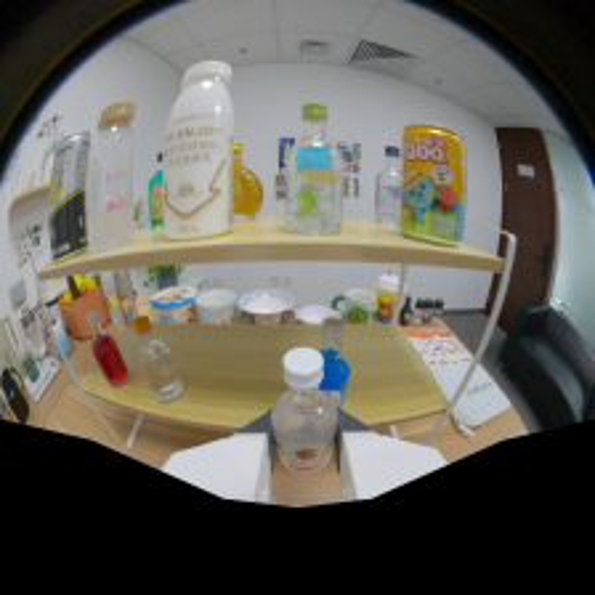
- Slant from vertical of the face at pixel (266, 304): 70°
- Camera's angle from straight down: 66°
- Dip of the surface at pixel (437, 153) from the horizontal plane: 87°
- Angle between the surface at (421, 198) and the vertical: 1°
